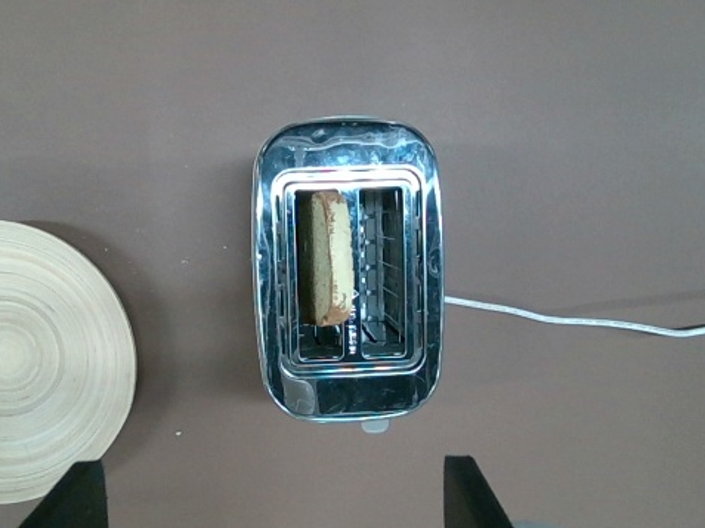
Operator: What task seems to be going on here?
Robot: A robot or hand-held gripper seems to be putting bread into a toaster or taking it out.
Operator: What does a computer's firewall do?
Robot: A firewall monitors network traffic and blocks connections that its rules don't allow.
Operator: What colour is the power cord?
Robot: The power cord is white.
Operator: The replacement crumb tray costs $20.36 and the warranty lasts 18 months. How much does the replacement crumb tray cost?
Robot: The replacement crumb tray costs $20.36.
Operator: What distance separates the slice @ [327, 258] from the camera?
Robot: 16.9 inches
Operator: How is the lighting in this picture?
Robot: Fairly even, with soft shadows
